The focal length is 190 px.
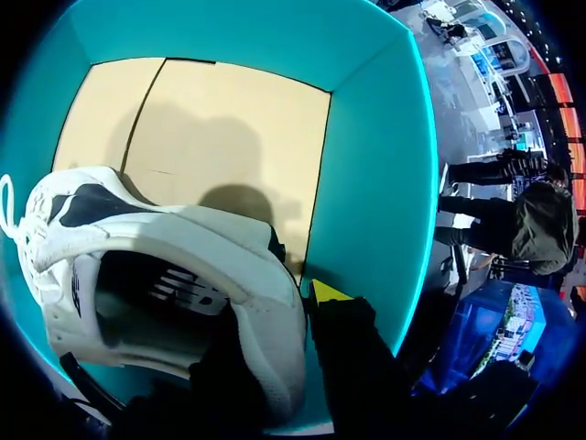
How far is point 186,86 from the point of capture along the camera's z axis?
5.91 inches

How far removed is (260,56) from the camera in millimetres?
154

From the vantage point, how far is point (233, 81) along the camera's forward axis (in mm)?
168

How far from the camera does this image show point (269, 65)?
16.9 centimetres

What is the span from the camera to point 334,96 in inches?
7.94

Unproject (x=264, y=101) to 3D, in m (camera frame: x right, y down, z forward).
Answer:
(-0.036, -0.118, 0.183)

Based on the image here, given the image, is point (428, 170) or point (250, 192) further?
point (250, 192)

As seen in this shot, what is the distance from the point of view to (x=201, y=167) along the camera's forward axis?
166mm

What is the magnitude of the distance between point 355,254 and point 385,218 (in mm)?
36

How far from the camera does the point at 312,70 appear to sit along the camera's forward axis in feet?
0.56

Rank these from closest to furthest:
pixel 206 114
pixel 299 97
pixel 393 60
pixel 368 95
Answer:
pixel 393 60, pixel 368 95, pixel 206 114, pixel 299 97

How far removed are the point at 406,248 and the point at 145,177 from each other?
0.722 ft

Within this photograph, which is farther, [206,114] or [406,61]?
[206,114]

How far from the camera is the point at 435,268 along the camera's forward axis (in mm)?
1626

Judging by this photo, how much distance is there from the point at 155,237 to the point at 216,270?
2.9 centimetres

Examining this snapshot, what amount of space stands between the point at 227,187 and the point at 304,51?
15.6 cm

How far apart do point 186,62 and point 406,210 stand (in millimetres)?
257

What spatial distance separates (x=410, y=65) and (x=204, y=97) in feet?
0.62

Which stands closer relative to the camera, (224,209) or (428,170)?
(428,170)

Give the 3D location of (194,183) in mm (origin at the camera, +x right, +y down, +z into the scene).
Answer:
(-97, -26, 164)

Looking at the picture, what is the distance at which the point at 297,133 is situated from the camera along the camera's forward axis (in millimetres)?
198

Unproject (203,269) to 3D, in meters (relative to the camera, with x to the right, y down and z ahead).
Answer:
(-0.035, 0.022, 0.065)

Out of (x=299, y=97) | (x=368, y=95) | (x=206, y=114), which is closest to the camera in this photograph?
(x=368, y=95)
